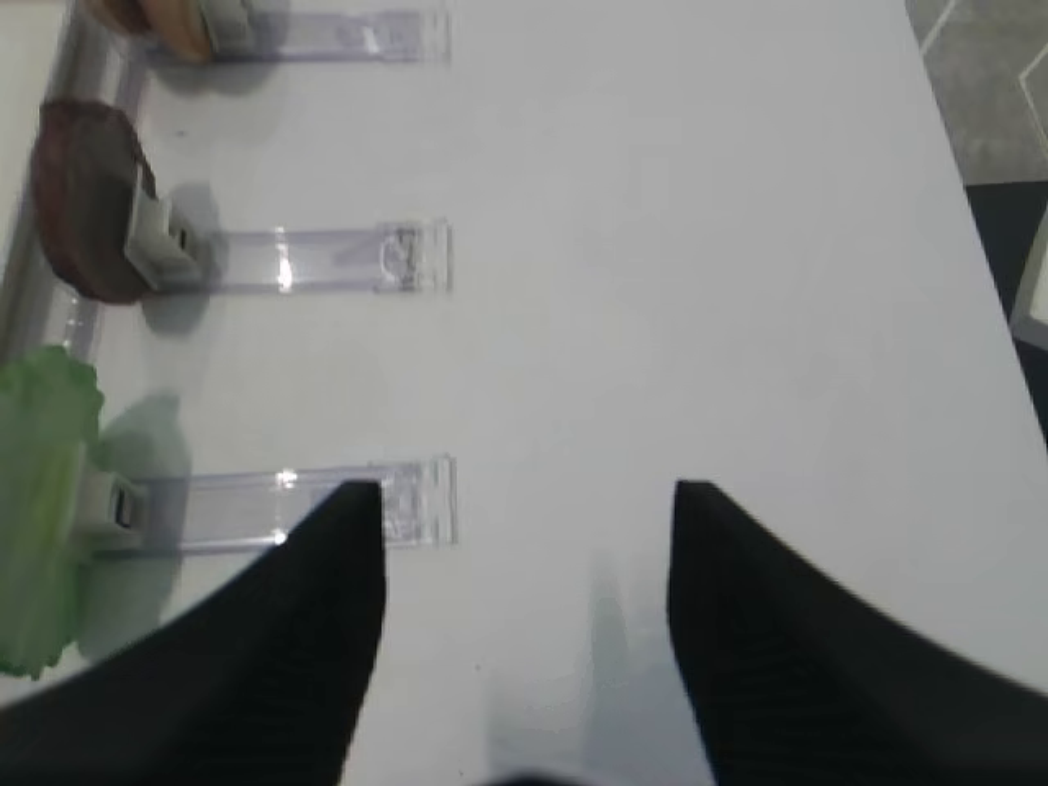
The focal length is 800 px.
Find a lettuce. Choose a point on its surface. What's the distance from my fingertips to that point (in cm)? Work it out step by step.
Where the fingertips would meet: at (525, 531), depth ≈ 12.2 cm
Lettuce: at (36, 493), depth ≈ 28.3 cm
Ahead = object depth - fingertip depth = 28.3 - 12.2 = 16.1 cm
Right of the fingertips ≈ -17.2 cm
Down from the fingertips ≈ 1.9 cm
Distance = √(ahead² + right² + down²) = √(16.1² + (-17.2)² + 1.9²) = 23.6 cm
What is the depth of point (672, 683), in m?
0.32
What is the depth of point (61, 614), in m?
0.30
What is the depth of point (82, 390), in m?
0.32
